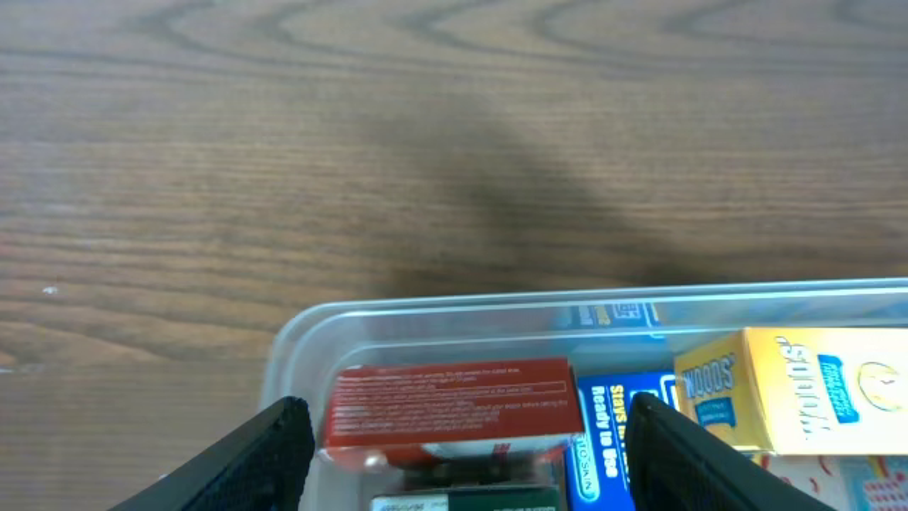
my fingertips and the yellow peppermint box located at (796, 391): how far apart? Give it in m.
0.125 metres

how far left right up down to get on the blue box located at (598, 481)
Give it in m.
Right 0.058 metres; down 0.093 metres

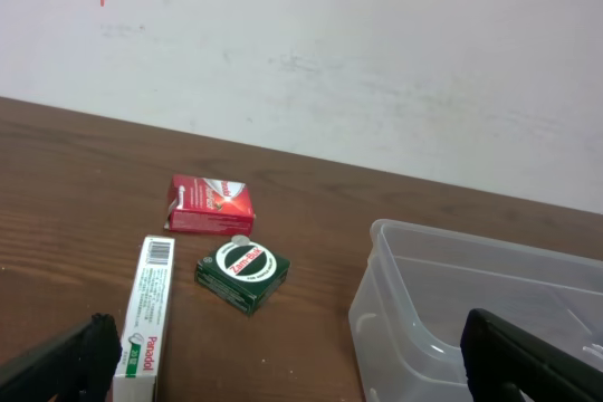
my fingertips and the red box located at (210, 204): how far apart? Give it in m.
0.300 metres

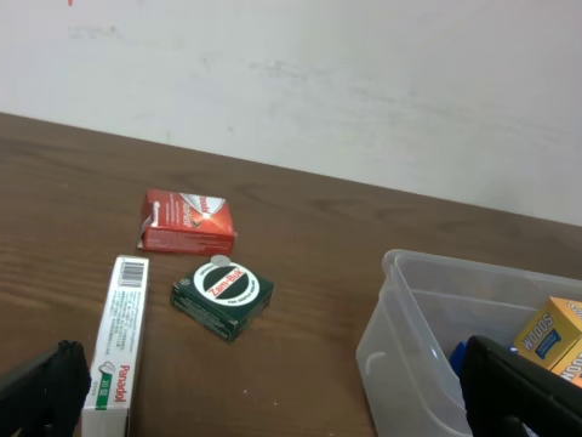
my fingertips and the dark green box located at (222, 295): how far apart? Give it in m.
0.229 metres

